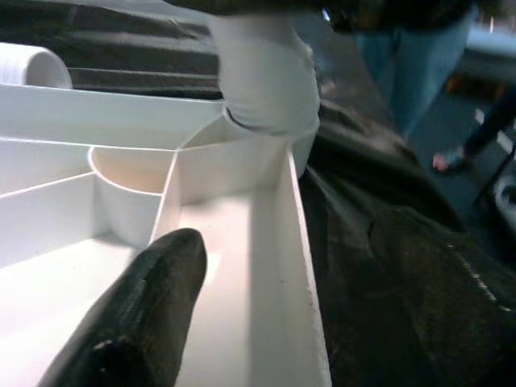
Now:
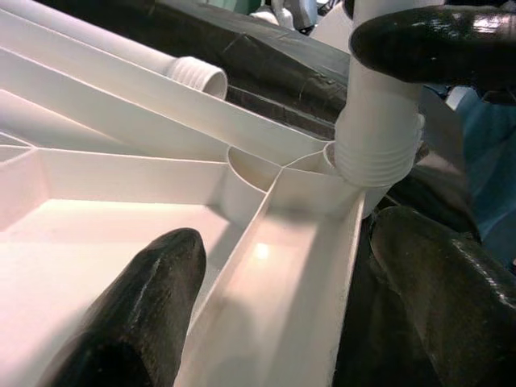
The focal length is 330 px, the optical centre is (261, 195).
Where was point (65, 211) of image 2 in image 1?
out of view
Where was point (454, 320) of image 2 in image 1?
on the gripper
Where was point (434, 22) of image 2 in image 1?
out of view
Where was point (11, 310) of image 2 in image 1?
out of view
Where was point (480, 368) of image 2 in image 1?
on the gripper
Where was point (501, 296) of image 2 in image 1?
on the gripper
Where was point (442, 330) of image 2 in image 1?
on the gripper
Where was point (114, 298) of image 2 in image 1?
on the gripper
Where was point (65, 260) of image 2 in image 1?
out of view
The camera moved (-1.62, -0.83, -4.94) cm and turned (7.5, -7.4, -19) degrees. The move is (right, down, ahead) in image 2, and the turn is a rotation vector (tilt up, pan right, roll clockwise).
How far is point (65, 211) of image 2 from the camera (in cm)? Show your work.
In image 1: out of view, so can't triangulate
Depth ≈ 16.5 cm
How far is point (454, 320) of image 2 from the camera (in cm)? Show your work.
In image 1: it moves with the camera, so can't triangulate
Depth ≈ 6.7 cm
